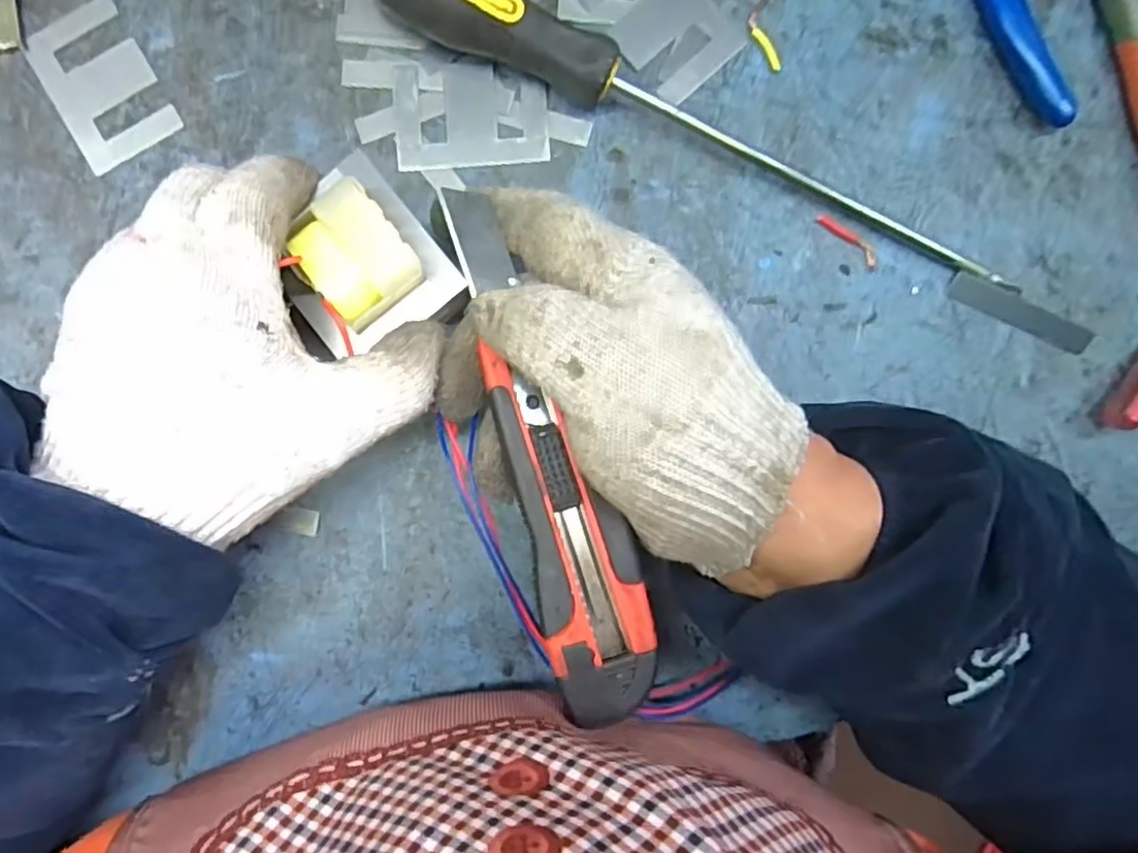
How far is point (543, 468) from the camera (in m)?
0.244
